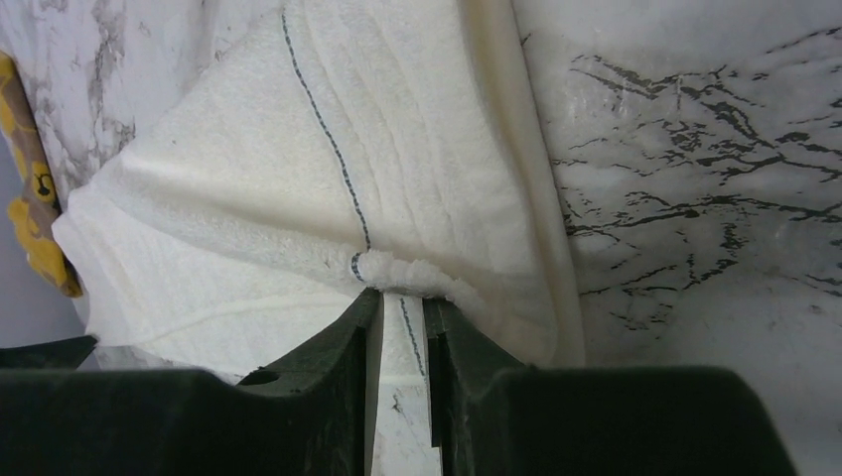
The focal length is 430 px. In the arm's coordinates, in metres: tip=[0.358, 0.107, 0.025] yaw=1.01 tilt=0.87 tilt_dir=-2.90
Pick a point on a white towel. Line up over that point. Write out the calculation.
White towel: at (338, 174)
Where the gripper would land: (404, 293)
Gap right in the picture: about -0.034 m
Gap up in the picture: about 0.038 m
Picture right, in the arm's axes = (cos(yaw), sin(yaw)) = (cos(1.01), sin(1.01)) = (0.532, 0.847)
Picture up, in the arm's axes = (-sin(yaw), cos(yaw)) = (-0.847, 0.532)
Move = gap right * picture right + gap up * picture up = -0.034 * (0.532, 0.847) + 0.038 * (-0.847, 0.532) = (-0.050, -0.009) m
New position = tip + move = (0.358, 0.107) + (-0.050, -0.009) = (0.308, 0.098) m
Length of the move = sqrt((-0.050)^2 + (-0.009)^2) = 0.051 m
Already lined up (within 0.02 m)? 0.051 >= 0.02, so no
